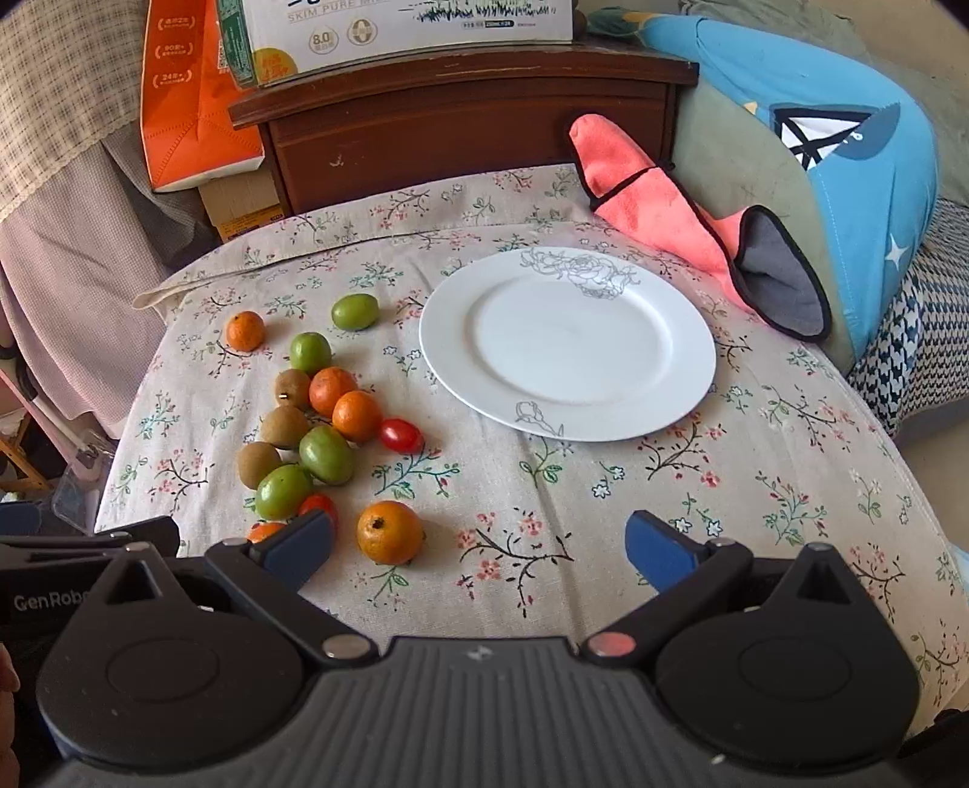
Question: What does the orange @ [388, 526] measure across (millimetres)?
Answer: 32

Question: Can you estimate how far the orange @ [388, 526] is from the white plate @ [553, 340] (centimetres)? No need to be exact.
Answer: 18

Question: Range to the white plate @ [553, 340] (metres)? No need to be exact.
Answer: 0.31

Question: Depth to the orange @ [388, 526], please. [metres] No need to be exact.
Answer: 0.21

